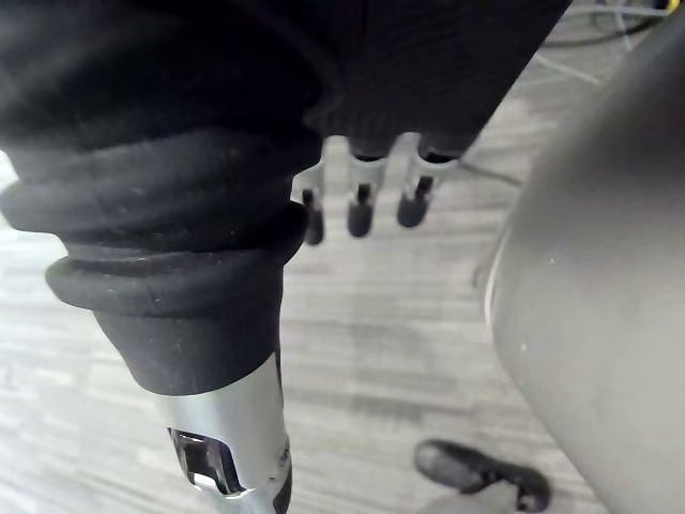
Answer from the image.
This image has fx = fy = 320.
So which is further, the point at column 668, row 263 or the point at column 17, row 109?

point at column 668, row 263

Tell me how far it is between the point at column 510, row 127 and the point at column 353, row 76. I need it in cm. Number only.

64.7

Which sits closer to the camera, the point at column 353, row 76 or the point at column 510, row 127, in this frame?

point at column 353, row 76

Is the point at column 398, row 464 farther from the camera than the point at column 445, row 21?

yes

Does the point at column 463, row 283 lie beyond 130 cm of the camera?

no

